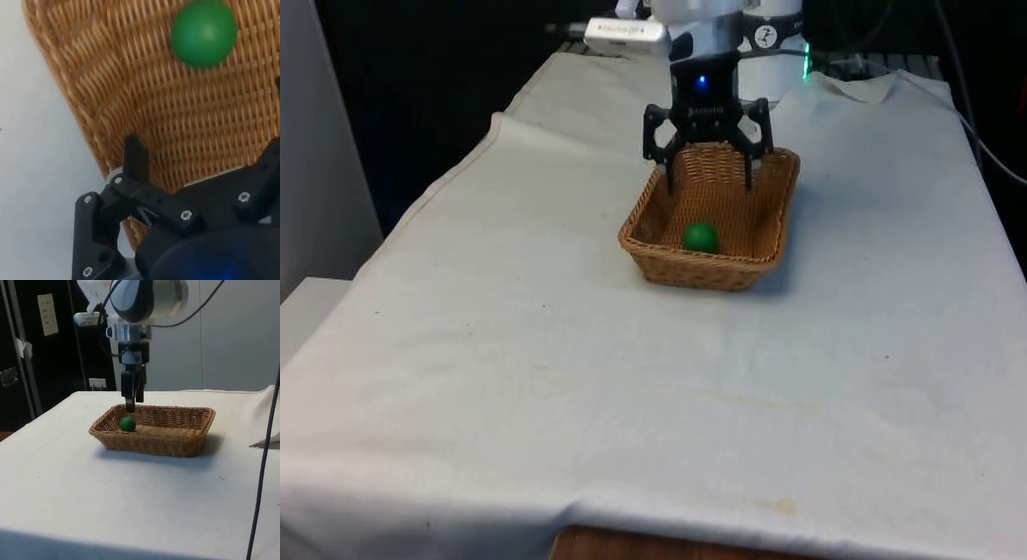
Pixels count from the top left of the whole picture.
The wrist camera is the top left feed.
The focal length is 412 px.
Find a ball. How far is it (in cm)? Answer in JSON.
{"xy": [203, 33], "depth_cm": 26.9}
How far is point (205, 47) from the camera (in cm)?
27.4
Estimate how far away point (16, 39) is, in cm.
32.8
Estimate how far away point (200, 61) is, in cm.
28.4
